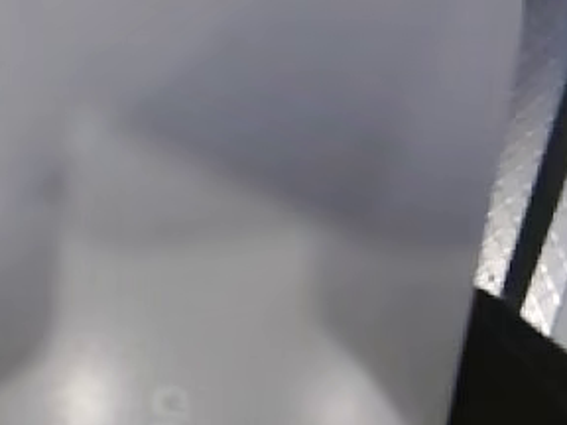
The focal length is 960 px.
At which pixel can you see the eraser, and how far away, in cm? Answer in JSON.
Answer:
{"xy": [207, 201], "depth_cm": 9.9}

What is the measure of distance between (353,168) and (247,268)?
1.5cm

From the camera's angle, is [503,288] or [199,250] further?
[503,288]

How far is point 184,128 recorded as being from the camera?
0.10m

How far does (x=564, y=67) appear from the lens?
13.9cm

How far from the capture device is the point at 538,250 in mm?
151

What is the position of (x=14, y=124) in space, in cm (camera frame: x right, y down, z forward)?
(-2.7, -0.9, 9.5)

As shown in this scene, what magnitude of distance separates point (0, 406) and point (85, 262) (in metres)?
0.02

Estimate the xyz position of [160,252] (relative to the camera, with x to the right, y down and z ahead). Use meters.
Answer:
(-0.013, 0.004, 0.101)

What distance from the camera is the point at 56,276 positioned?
0.10 m

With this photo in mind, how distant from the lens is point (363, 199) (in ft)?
0.33

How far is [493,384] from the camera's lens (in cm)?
10.4

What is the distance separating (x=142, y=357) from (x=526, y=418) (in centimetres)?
3.9

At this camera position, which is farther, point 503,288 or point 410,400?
point 503,288

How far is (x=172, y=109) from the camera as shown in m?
0.10

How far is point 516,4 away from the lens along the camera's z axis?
0.317 feet

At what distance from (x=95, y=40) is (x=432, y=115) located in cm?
3.5
